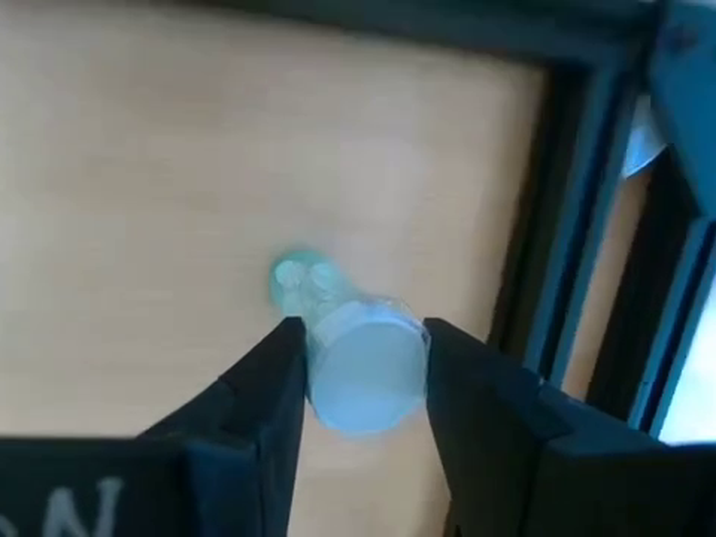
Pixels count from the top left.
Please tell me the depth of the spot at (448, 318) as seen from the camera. Along the camera's viewing axis, the spot at (448, 318) is 17.6 cm out.
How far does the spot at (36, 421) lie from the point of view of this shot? The spot at (36, 421) sits 13.4 cm from the camera.
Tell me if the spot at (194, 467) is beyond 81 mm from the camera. no
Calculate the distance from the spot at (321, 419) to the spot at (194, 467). The straight-line distance between the spot at (321, 419) and the spot at (194, 467) is 5.7 cm.
